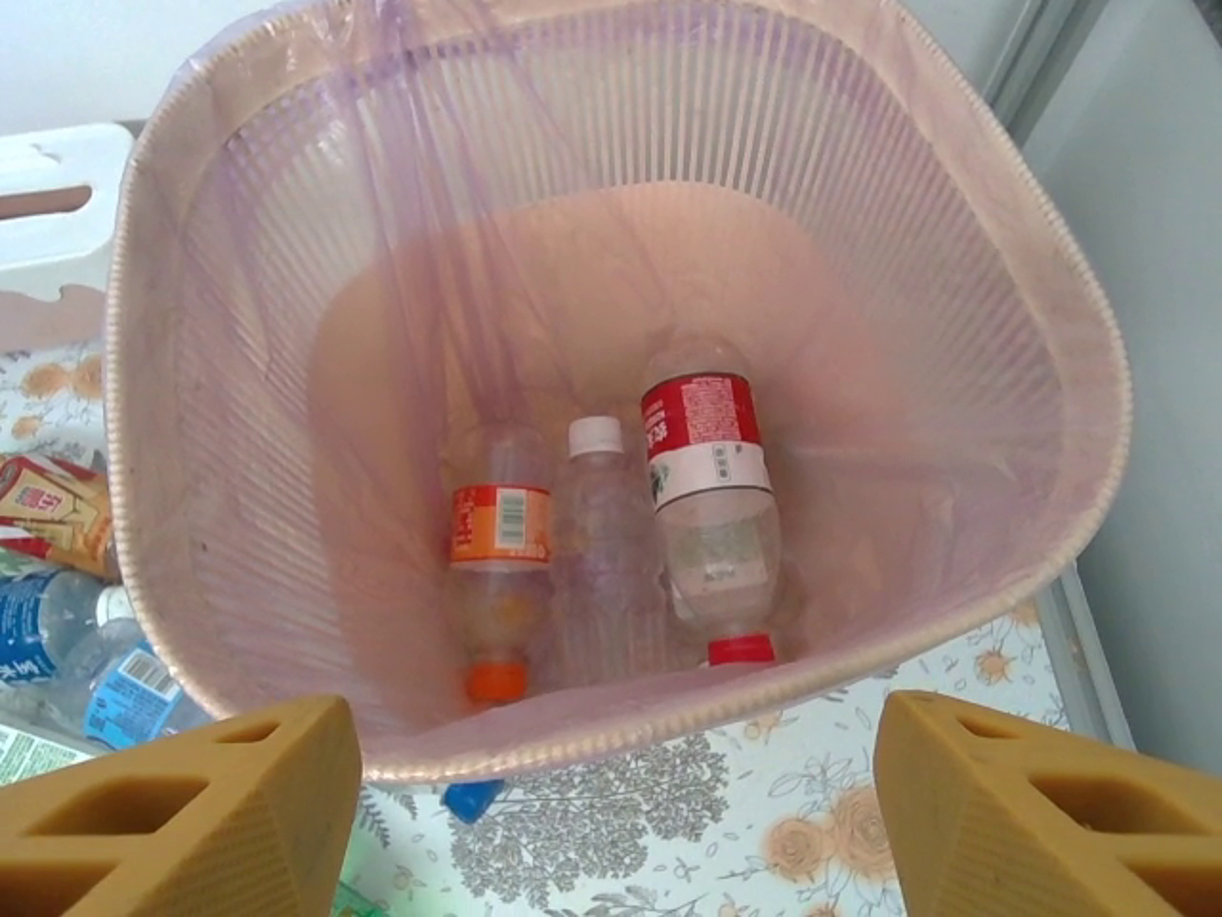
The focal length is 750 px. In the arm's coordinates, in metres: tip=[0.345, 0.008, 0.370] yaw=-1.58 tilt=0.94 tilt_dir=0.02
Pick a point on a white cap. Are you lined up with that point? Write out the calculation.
White cap: at (592, 434)
Spot straight below the gripper: (641, 818)
Error right in the image ~ -0.023 m
Error up in the image ~ 0.190 m
Image right, in the arm's axes = (cos(yaw), sin(yaw)) = (cos(-1.58), sin(-1.58)) = (-0.009, -1.000)
Image up, in the arm's axes = (-sin(yaw), cos(yaw)) = (1.000, -0.009)
Move = error right * image right + error up * image up = -0.023 * (-0.009, -1.000) + 0.190 * (1.000, -0.009) = (0.190, 0.021) m
New position = tip + move = (0.345, 0.008) + (0.190, 0.021) = (0.535, 0.029) m
Length of the move = sqrt(0.190**2 + 0.021**2) = 0.191 m
Lined up (within 0.02 m)? 0.191 >= 0.02, so no
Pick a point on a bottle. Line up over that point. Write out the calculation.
Bottle: at (718, 524)
Spot straight below the gripper: (641, 818)
Error right in the image ~ 0.042 m
Error up in the image ~ 0.129 m
Image right, in the arm's axes = (cos(yaw), sin(yaw)) = (cos(-1.58), sin(-1.58)) = (-0.009, -1.000)
Image up, in the arm's axes = (-sin(yaw), cos(yaw)) = (1.000, -0.009)
Move = error right * image right + error up * image up = 0.042 * (-0.009, -1.000) + 0.129 * (1.000, -0.009) = (0.129, -0.043) m
New position = tip + move = (0.345, 0.008) + (0.129, -0.043) = (0.474, -0.035) m
Length of the move = sqrt(0.129**2 + (-0.043)**2) = 0.136 m
Lined up before the move (within 0.02 m)? 0.136 >= 0.02, so no
